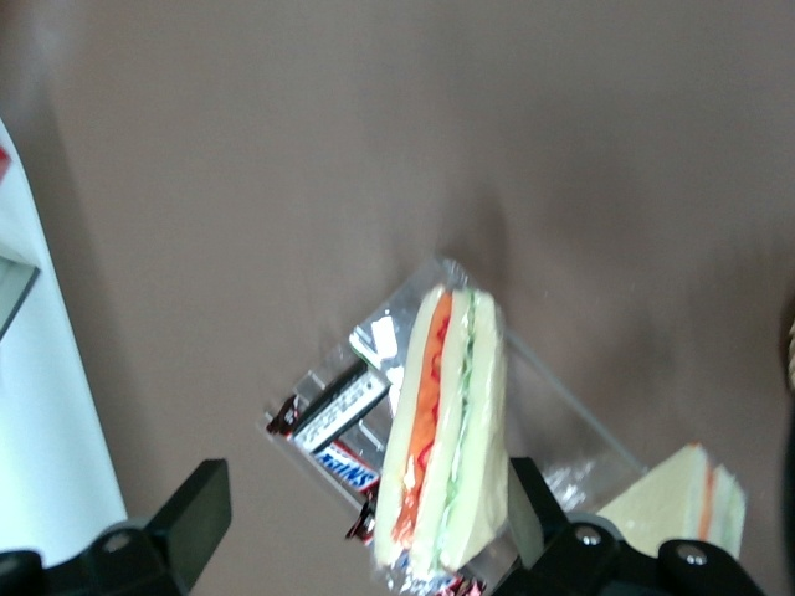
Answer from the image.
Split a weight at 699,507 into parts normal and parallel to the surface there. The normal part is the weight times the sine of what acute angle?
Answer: About 42°.
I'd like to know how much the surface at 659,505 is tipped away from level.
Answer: About 80°.
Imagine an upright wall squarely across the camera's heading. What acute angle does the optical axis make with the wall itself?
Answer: About 10°.
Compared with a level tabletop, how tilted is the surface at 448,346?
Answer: About 44°.
